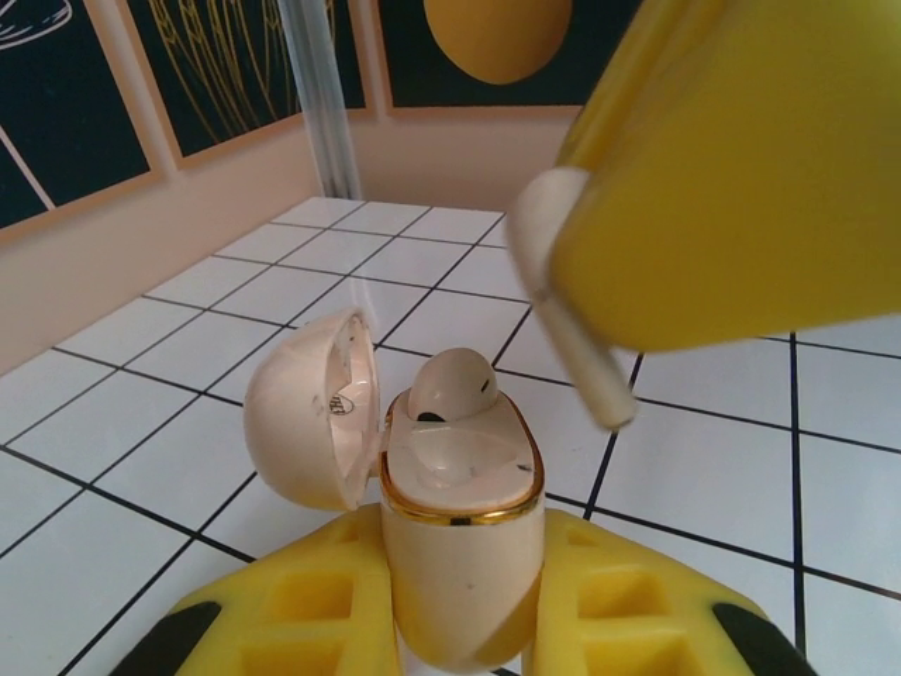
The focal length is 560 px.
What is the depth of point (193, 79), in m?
0.60
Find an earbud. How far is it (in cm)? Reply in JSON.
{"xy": [455, 386], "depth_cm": 8.5}
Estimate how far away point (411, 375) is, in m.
0.42
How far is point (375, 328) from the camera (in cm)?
48.3
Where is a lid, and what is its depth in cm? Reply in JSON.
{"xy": [311, 402], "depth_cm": 6.5}
